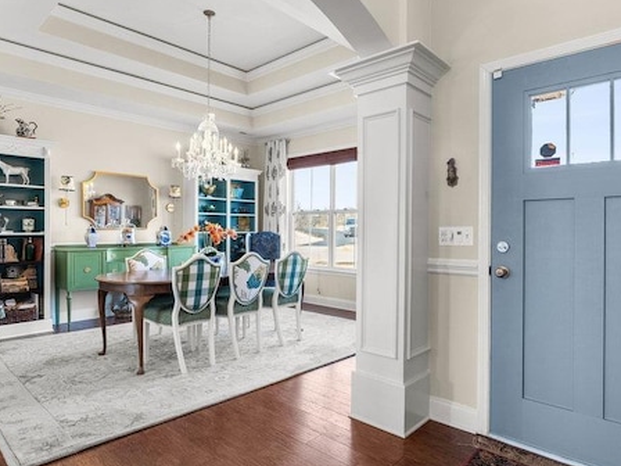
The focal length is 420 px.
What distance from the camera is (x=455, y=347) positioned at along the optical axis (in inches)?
101

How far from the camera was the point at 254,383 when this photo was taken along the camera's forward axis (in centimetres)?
313

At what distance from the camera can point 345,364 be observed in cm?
366

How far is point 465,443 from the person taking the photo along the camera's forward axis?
7.71 ft

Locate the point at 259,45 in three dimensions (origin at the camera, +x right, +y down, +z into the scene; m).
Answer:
(-0.60, -2.19, 4.86)

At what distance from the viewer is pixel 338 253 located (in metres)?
6.38

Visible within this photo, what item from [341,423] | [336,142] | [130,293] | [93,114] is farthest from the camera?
[336,142]

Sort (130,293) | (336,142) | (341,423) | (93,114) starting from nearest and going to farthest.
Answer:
(341,423) → (130,293) → (93,114) → (336,142)

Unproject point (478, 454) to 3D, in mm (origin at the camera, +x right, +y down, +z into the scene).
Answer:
(895, 1179, 2240)

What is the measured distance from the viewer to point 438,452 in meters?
2.24

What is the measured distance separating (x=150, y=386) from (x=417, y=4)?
124 inches

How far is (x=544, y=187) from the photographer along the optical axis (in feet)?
7.26

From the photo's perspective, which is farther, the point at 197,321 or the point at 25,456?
the point at 197,321

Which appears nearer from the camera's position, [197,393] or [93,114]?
[197,393]

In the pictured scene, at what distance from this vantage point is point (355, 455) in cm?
220

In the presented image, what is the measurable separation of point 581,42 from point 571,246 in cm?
102

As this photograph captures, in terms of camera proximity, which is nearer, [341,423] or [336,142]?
[341,423]

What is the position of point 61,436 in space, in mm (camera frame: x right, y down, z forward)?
(-1389, 1132, 2306)

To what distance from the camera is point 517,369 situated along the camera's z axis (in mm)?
2302

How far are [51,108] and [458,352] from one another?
5.13m

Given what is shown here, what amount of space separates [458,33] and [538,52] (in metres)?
0.51

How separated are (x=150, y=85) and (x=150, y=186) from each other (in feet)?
4.59

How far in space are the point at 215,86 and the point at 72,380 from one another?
3.82 metres
